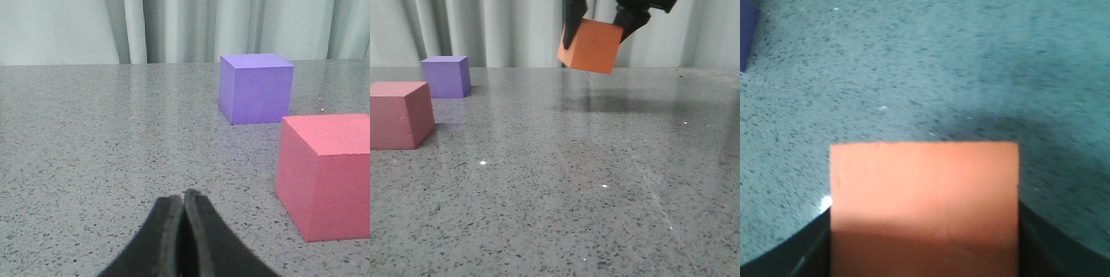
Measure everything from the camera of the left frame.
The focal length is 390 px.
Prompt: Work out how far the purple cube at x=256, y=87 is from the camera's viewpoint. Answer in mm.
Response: The purple cube at x=256, y=87 sits about 393 mm away.

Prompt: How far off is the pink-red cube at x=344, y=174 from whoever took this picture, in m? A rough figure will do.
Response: 0.22 m or so.

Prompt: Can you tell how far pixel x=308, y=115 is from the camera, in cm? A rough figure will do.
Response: Roughly 27 cm.

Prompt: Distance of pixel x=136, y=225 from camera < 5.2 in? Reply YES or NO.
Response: NO

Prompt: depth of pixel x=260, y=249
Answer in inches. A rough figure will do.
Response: Roughly 9 in.

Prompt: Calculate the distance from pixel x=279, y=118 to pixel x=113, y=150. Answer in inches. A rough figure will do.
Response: ~7 in

